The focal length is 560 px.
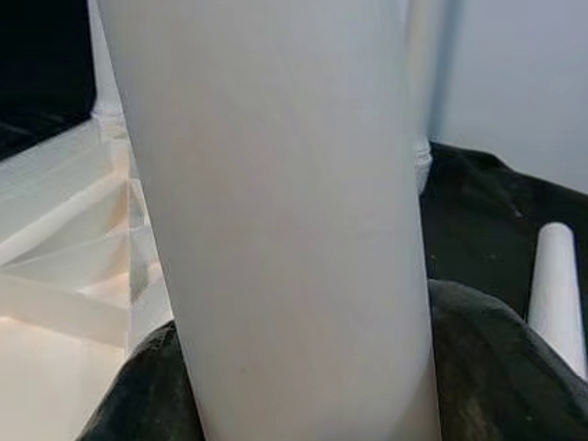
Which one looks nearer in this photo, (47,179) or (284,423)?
(284,423)

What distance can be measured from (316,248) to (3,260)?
1.265 feet

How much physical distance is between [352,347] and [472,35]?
53.4 centimetres

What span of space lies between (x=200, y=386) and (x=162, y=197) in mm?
24

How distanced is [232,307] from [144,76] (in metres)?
0.028

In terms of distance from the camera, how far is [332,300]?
63mm

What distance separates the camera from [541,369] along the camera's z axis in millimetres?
64

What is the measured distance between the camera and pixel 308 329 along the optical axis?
63mm

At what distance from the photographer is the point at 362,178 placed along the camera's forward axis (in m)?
0.063

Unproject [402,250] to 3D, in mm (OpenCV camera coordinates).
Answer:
(13, 4, 68)

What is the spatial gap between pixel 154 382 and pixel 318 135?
0.036 metres

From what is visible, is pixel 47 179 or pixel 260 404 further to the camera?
pixel 47 179

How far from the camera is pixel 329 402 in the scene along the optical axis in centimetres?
6.4

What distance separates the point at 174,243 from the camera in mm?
67

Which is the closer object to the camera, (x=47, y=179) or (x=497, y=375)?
(x=497, y=375)

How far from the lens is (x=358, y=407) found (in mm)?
65

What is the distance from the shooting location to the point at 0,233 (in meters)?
0.412

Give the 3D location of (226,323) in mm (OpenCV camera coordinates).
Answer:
(-8, 12, 64)

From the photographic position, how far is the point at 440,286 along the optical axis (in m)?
0.084

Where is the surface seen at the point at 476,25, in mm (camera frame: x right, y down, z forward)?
(165, -177, 536)
